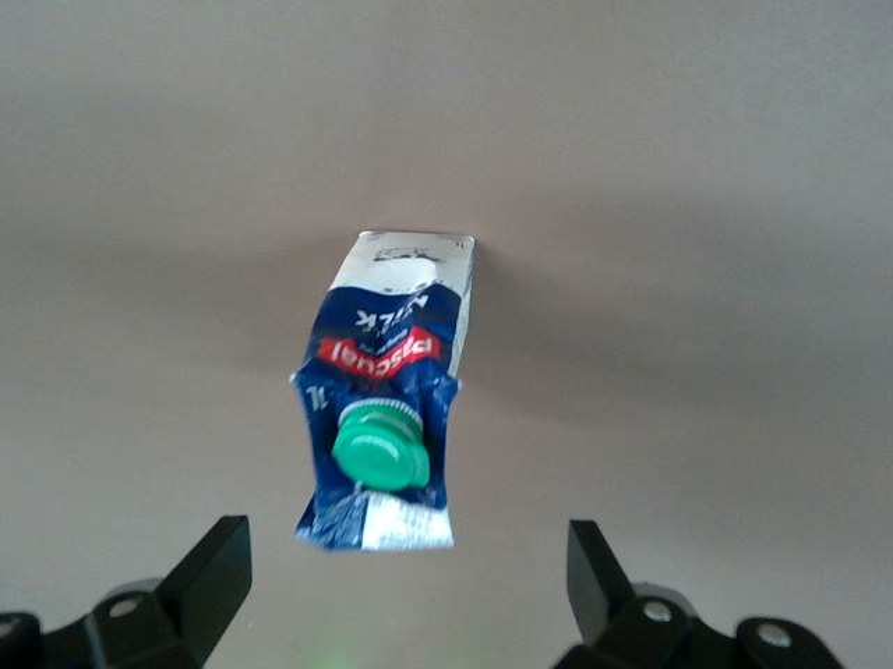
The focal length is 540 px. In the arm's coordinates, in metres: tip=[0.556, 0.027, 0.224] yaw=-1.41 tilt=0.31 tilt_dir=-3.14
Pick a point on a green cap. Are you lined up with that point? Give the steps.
Green cap: pixel (380, 452)
Going straight down, the gripper lands at: (422, 468)
Error right in the picture: about -0.015 m
Error up in the picture: about 0.007 m
Picture right, in the arm's axes = (cos(yaw), sin(yaw)) = (cos(-1.41), sin(-1.41)) = (0.160, -0.987)
Picture up, in the arm's axes = (-sin(yaw), cos(yaw)) = (0.987, 0.160)
Move = error right * picture right + error up * picture up = -0.015 * (0.160, -0.987) + 0.007 * (0.987, 0.160) = (0.005, 0.016) m
New position = tip + move = (0.556, 0.027) + (0.005, 0.016) = (0.561, 0.043) m
Length of the move = sqrt(0.005^2 + 0.016^2) = 0.017 m
Lined up (within 0.02 m)? 0.017 < 0.02, so yes
